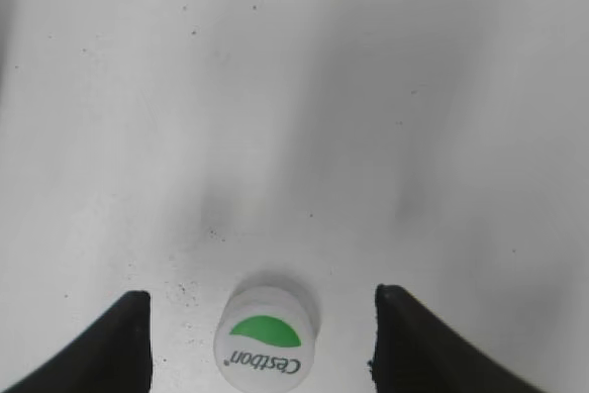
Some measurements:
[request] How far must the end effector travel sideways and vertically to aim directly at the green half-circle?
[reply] About 0.003 meters to the right and 0.017 meters down.
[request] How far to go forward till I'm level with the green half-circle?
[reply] The green half-circle is 0.020 meters ahead.
